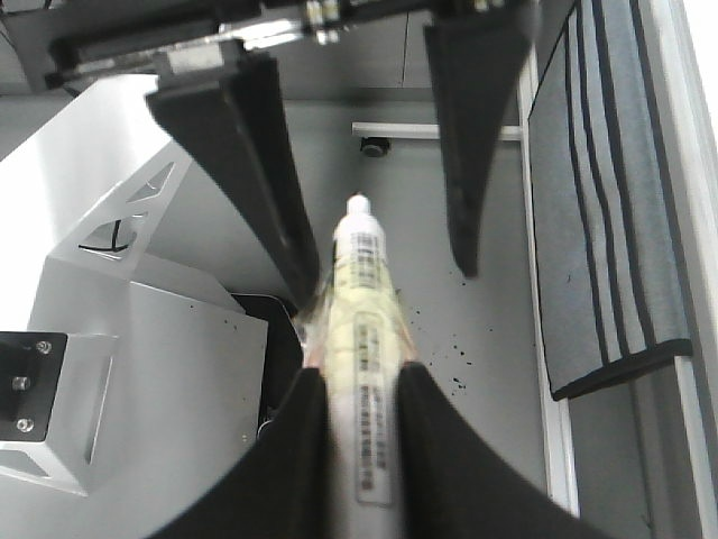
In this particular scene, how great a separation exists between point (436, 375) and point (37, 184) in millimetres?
786

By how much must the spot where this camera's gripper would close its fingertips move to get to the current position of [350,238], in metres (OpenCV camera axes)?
(-0.004, -0.037, 0.026)

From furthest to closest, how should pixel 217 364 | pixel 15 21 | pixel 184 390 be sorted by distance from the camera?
pixel 217 364 → pixel 184 390 → pixel 15 21

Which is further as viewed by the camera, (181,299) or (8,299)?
(181,299)

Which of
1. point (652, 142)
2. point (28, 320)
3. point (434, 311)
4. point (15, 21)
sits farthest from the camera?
point (434, 311)

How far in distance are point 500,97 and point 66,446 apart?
0.424m

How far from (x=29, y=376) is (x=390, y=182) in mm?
946

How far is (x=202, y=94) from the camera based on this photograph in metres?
0.124

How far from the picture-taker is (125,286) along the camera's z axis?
0.599m

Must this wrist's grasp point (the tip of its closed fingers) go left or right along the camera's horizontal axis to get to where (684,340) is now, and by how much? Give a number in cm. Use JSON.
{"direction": "right", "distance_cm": 22.3}

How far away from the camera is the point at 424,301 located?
1.134 m

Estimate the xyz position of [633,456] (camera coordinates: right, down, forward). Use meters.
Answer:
(0.506, 0.373, 1.040)

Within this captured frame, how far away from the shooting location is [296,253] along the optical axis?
151 millimetres

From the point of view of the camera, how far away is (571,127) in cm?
58.3

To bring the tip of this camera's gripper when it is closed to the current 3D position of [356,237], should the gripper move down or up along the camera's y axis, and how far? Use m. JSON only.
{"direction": "up", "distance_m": 0.037}

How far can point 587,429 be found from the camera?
3.490 ft

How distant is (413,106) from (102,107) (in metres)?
0.903

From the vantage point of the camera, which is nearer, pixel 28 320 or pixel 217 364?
pixel 28 320

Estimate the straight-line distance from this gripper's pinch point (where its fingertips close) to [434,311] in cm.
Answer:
102.3

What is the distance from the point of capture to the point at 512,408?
1.058 m

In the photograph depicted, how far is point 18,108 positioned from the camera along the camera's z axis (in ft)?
4.368

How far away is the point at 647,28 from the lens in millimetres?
378

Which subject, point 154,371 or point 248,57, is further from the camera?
point 154,371

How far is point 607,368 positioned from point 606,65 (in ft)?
0.898

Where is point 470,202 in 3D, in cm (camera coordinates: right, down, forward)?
(2.8, -1.4, 14.3)

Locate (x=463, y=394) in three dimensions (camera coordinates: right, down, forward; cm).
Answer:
(19.4, 26.5, 106.7)

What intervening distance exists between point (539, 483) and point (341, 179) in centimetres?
72.7
